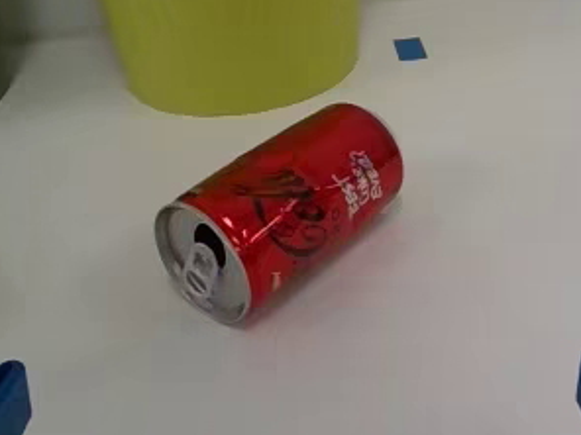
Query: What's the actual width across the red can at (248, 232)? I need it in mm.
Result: Something like 52 millimeters.
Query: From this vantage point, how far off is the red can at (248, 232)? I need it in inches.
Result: It's roughly 11.1 inches from the lens.
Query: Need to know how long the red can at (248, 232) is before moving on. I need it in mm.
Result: Roughly 110 millimeters.
